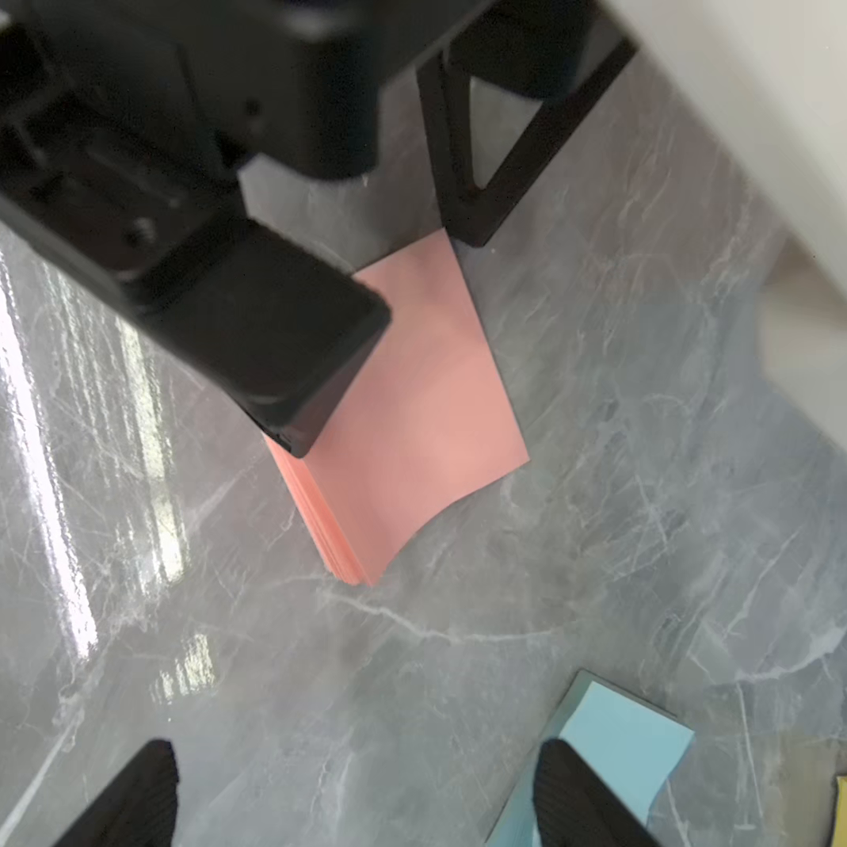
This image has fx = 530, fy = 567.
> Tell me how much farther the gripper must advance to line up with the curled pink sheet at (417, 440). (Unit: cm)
Approximately 9.7 cm.
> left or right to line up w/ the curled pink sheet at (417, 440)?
Going by the photo, right.
